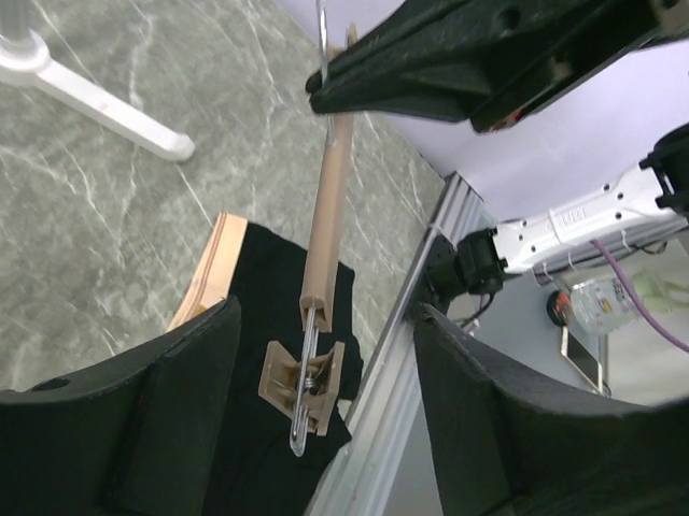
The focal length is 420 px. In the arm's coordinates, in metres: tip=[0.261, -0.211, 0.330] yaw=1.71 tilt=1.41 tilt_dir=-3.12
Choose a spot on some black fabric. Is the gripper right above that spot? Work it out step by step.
Black fabric: pixel (256, 477)
Spot straight below the gripper: (138, 413)
Error right in the picture ≈ 0.122 m
Error up in the picture ≈ -0.050 m
Picture right, in the arm's axes = (cos(yaw), sin(yaw)) = (cos(1.71), sin(1.71)) = (-0.139, 0.990)
Picture up, in the arm's axes = (-sin(yaw), cos(yaw)) = (-0.990, -0.139)
Move = error right · picture right + error up · picture up = 0.122 · (-0.139, 0.990) + (-0.050) · (-0.990, -0.139) = (0.033, 0.128) m
Goal = tip + move = (0.261, -0.211) + (0.033, 0.128) = (0.294, -0.083) m
Length of the move = √(0.033² + 0.128²) = 0.132 m
Lined up (within 0.02 m)? 0.132 ≥ 0.02, so no
